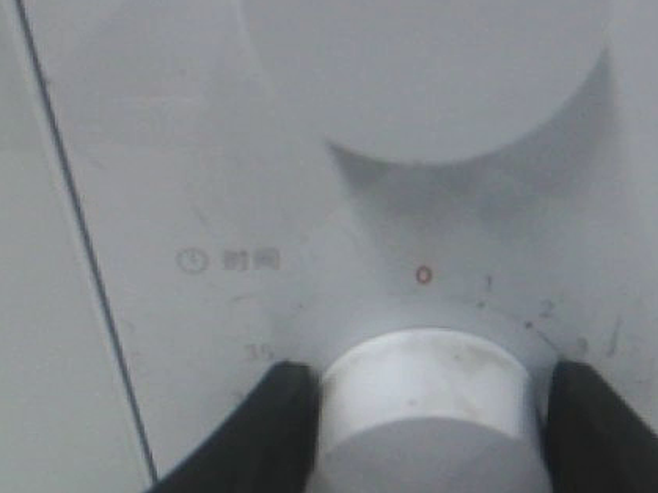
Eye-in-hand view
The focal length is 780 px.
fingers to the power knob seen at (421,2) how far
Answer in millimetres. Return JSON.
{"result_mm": 68}
